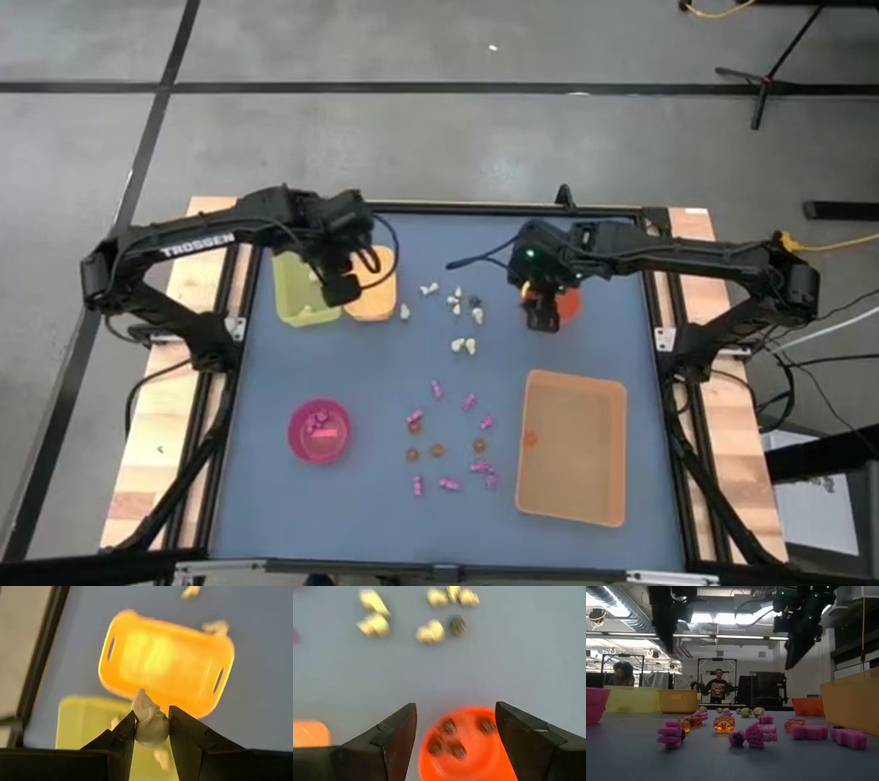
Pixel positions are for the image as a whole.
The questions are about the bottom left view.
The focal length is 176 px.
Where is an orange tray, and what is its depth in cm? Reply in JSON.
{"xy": [167, 662], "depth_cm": 26.8}
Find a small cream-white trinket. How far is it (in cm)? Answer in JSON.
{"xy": [147, 721], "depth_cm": 9.1}
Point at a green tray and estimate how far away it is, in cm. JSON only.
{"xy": [89, 723], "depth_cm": 31.1}
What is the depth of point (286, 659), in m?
0.23
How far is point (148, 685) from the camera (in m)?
0.28
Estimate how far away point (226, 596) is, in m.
0.24
